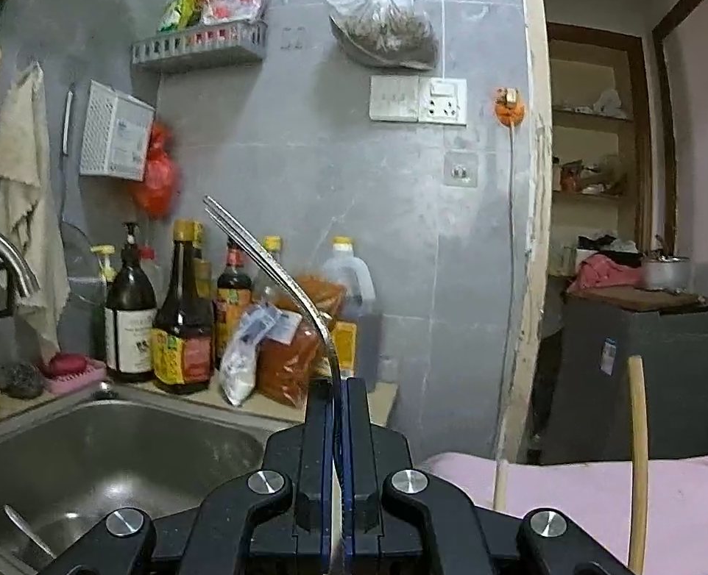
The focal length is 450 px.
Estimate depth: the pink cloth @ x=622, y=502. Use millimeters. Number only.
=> 383
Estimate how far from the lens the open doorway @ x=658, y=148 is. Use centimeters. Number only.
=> 168.1
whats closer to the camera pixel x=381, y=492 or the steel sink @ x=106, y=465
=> pixel x=381, y=492
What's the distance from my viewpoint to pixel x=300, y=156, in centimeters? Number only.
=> 79.7
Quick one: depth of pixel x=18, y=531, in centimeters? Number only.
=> 36.8
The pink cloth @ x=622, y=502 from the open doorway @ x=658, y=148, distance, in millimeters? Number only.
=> 1928
